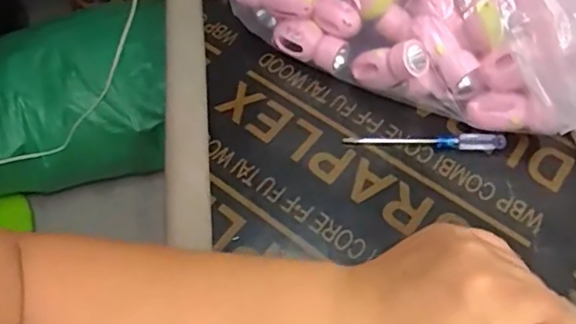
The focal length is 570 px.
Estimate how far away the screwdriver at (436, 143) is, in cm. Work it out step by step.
Edges: (344, 138), (505, 147)
Actual size across the view ≈ 13.0 cm
Size in pixels = √((505 - 344)² + (147 - 138)²) = 161 px
Distance = focal length · actual size / size in pixels = 570 · 13.0 / 161 = 46.0 cm
